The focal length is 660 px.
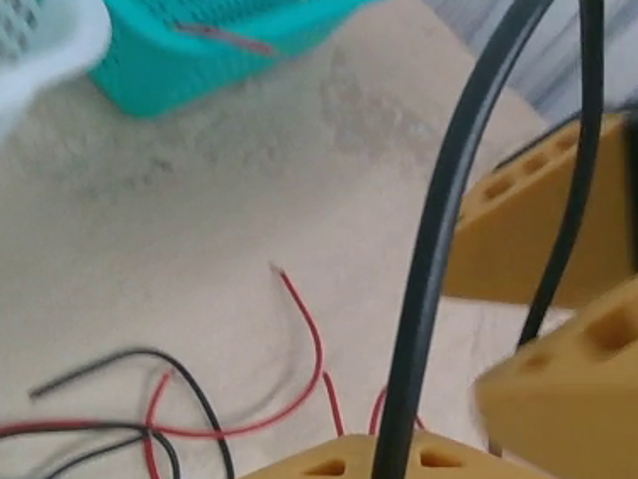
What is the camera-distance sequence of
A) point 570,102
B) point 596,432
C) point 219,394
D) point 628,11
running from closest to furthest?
point 596,432, point 219,394, point 628,11, point 570,102

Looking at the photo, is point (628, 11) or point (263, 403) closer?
point (263, 403)

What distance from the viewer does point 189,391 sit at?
34.8cm

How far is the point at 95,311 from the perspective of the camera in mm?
350

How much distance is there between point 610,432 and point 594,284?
0.285ft

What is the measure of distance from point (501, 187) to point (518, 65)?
0.567 meters

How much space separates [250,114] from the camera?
470mm

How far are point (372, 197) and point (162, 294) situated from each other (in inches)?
6.86

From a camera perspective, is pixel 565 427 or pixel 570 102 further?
pixel 570 102

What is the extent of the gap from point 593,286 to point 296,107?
0.345 m

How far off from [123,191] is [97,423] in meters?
0.137

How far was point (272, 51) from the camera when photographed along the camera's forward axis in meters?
0.450

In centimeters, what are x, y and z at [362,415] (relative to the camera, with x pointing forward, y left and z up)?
(38.1, -2.5, -10.0)

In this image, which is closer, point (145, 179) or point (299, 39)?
point (145, 179)

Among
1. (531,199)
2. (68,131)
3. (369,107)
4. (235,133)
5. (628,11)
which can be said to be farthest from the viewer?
(628,11)

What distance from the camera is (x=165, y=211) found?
39.9 centimetres

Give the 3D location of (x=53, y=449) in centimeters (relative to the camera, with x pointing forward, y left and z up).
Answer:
(30.9, 11.8, -9.4)

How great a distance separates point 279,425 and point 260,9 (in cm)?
33.5

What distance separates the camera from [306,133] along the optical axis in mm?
483

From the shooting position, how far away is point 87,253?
364 mm

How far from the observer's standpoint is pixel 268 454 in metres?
0.347

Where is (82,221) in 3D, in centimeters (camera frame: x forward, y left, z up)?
(37.3, 12.9, 1.0)

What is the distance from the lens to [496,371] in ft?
0.394
